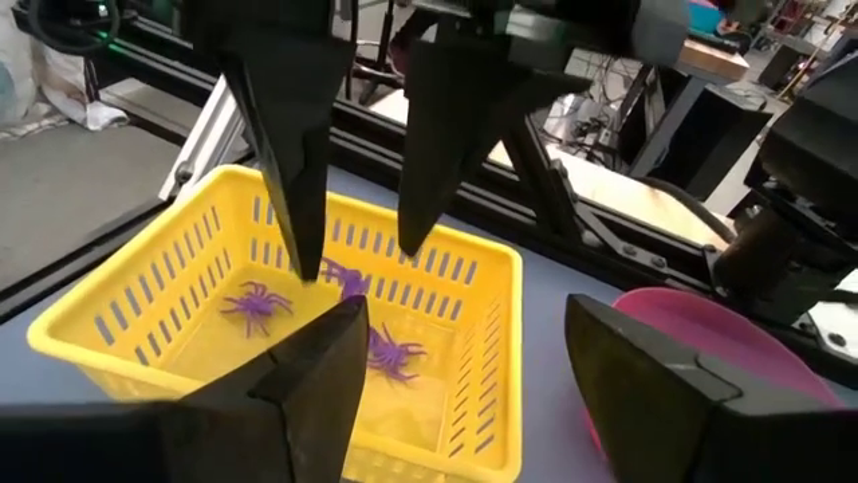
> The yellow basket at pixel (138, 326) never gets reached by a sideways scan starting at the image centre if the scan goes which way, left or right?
Right.
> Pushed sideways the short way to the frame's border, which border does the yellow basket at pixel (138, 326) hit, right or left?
Left.
